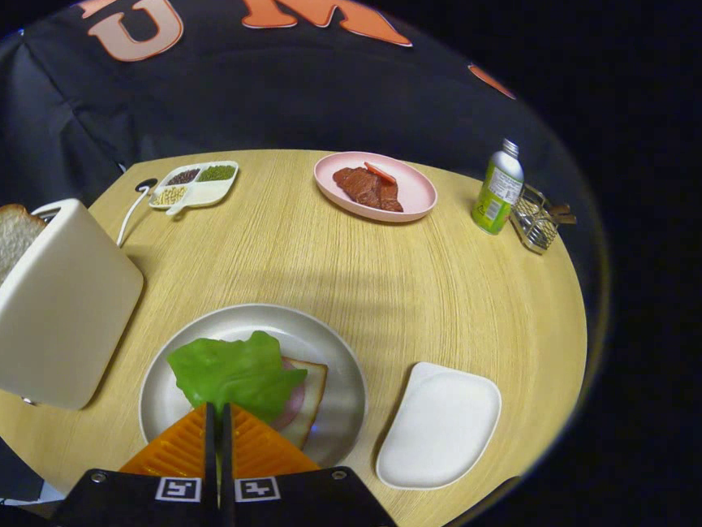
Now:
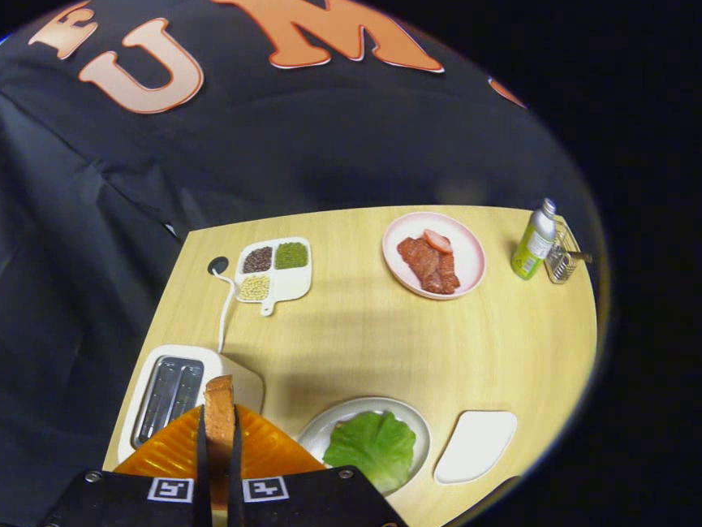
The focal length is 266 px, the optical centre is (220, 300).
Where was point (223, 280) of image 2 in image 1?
[144, 192]
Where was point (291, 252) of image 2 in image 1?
[218, 171]
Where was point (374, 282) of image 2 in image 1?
[300, 199]
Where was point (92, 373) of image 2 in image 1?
hidden
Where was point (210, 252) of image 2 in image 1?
[144, 176]
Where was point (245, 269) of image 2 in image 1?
[168, 183]
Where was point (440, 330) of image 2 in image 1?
[375, 251]
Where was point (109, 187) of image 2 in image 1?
[75, 122]
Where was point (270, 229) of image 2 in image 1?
[208, 159]
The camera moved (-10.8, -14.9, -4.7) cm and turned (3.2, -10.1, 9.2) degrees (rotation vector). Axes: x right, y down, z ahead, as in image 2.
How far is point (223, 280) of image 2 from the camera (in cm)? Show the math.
Same point in image 1: (144, 192)
Lens distortion: too large to triangulate
Depth ≈ 58.7 cm
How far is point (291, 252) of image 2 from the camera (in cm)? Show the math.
Same point in image 1: (218, 171)
Lens distortion: too large to triangulate
Depth ≈ 51.8 cm
